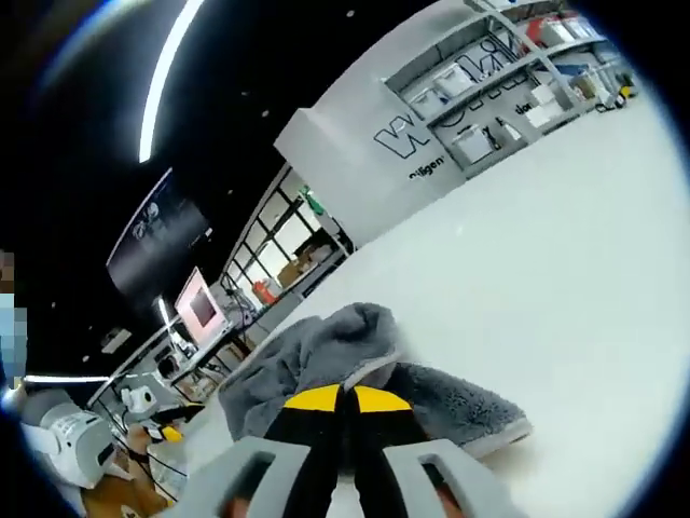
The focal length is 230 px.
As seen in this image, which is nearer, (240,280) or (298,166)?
(298,166)

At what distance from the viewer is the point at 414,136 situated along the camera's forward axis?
7.555 ft

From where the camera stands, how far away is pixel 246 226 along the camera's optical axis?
15.540ft

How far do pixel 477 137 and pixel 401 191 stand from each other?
51.54 inches

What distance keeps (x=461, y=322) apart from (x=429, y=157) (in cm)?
277.9

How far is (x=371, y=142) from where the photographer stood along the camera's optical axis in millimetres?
2558

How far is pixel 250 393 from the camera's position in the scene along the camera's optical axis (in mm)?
270

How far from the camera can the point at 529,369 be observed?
3.83 inches

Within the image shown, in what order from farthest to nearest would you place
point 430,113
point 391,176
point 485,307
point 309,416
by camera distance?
point 391,176 > point 430,113 > point 485,307 > point 309,416

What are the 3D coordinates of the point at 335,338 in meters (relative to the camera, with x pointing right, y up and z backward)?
(-0.012, -0.070, -0.249)

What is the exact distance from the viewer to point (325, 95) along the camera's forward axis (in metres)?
2.389

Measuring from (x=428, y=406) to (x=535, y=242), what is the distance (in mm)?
215

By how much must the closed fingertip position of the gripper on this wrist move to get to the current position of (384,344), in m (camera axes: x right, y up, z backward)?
(0.025, -0.011, -0.082)

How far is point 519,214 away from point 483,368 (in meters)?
0.270

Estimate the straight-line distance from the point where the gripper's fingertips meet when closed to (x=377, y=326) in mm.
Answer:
115

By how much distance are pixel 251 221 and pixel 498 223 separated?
5042 mm

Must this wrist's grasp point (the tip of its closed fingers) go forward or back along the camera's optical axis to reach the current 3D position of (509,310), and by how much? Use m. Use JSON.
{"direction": "forward", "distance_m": 0.027}

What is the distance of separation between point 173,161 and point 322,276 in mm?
2507

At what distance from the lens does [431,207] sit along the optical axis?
2.850ft

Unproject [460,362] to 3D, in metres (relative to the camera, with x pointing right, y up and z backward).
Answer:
(0.089, -0.067, -0.152)

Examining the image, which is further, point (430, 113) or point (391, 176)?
point (391, 176)

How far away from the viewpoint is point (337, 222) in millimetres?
3172

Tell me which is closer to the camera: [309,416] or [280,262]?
[309,416]

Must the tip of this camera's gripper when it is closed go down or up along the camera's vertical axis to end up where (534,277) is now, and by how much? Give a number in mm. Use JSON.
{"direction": "up", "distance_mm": 54}

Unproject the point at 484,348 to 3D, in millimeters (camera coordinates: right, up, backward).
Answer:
(106, -55, -145)

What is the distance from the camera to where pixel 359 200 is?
293.5cm

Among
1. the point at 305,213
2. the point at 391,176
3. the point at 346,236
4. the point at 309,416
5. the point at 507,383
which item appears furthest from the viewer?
the point at 305,213
